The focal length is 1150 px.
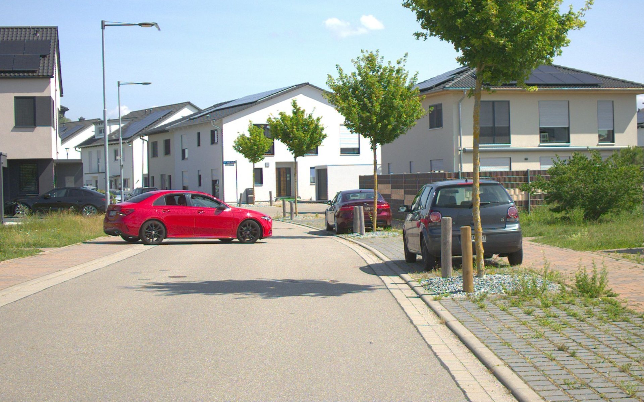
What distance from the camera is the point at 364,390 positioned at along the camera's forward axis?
839cm

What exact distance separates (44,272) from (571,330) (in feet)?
34.3

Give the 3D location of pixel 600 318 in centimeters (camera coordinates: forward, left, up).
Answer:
(1180, -288, -124)

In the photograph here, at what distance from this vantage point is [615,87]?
56.4 m

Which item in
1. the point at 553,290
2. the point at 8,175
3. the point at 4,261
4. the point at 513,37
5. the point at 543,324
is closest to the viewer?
the point at 543,324

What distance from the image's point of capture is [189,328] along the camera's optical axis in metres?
11.9

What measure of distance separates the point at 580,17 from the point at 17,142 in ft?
131

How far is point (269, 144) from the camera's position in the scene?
72.5m

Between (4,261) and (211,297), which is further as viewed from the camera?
(4,261)

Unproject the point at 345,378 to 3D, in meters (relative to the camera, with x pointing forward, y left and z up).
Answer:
(8.92, -0.20, -1.40)

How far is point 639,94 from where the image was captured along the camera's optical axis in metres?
57.5

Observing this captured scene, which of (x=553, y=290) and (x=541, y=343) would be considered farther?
(x=553, y=290)

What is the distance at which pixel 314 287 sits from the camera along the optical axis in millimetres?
16490

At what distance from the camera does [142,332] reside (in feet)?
37.6

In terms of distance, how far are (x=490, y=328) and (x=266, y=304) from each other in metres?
3.53

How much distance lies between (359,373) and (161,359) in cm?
183

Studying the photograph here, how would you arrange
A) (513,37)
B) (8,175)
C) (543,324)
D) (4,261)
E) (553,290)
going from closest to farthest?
(543,324)
(553,290)
(513,37)
(4,261)
(8,175)

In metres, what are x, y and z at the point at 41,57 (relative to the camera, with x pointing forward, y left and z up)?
(52.79, 12.79, 6.38)

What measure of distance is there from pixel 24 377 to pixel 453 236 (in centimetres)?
898

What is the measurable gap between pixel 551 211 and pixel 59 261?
20507mm

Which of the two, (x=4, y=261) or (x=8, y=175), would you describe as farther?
(x=8, y=175)

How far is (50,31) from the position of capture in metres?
55.6

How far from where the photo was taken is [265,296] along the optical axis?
595 inches
